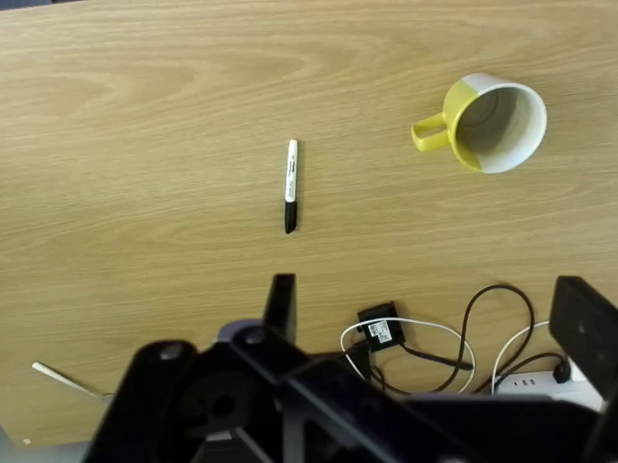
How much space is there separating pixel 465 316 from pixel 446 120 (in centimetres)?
37.4

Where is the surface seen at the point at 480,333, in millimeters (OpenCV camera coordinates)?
(294, 175, 791)

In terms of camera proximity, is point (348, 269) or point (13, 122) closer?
point (13, 122)

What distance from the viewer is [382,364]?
0.830 meters

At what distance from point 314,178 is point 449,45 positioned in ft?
0.764

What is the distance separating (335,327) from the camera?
2.572ft

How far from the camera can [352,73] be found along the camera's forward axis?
55.8cm

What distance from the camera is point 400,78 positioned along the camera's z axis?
1.839 ft

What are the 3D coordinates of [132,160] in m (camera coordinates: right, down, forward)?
(-0.224, -0.091, 0.621)

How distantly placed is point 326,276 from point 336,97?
27.8 centimetres

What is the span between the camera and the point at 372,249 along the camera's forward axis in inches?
27.41

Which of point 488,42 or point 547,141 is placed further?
point 547,141

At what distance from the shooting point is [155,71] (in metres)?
0.558

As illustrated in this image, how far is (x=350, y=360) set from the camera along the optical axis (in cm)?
80.5

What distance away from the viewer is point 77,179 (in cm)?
63.7

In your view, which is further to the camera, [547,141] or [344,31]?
[547,141]

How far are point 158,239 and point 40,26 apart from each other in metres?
0.292
